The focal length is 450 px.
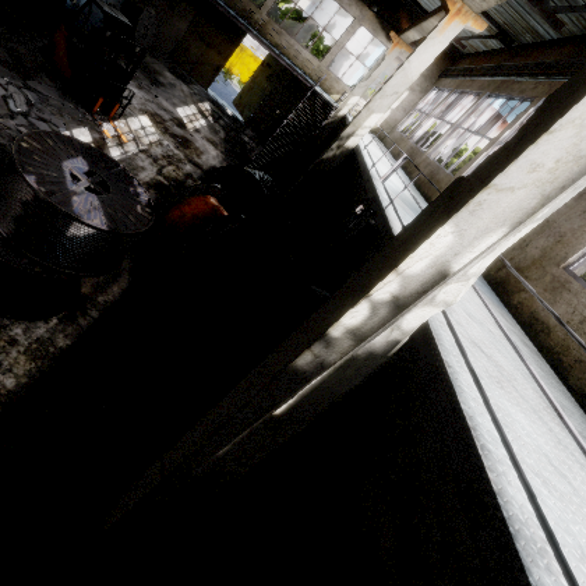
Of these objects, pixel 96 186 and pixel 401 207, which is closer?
pixel 96 186

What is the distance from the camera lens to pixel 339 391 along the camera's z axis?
3.47m

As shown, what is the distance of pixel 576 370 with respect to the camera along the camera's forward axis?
18.1 feet

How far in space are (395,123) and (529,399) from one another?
22045 millimetres

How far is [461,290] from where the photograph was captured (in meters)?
3.03

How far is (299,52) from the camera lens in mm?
19788

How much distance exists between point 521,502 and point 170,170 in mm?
12148

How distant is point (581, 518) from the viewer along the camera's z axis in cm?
271

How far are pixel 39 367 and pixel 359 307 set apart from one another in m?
4.47

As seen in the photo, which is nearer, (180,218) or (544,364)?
(544,364)

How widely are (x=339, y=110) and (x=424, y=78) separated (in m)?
5.56

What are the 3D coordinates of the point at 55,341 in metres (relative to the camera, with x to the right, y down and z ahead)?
(-3.29, 0.64, 5.95)

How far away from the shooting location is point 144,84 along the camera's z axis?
16529 mm

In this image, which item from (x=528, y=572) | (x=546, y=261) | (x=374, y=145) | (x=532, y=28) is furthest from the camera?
(x=374, y=145)

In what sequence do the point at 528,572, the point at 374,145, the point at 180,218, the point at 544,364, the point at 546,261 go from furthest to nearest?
1. the point at 374,145
2. the point at 180,218
3. the point at 546,261
4. the point at 544,364
5. the point at 528,572

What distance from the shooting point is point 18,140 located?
17.2 feet

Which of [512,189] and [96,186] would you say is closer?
[512,189]

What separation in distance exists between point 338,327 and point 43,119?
9.78 metres

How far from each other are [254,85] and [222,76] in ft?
34.2

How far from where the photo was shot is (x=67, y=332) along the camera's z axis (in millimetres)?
6190

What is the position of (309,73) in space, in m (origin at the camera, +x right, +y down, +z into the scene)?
(0.74, -10.47, 20.19)

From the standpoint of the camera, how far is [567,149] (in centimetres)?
260

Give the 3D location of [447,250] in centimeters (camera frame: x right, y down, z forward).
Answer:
(95, -29, 291)
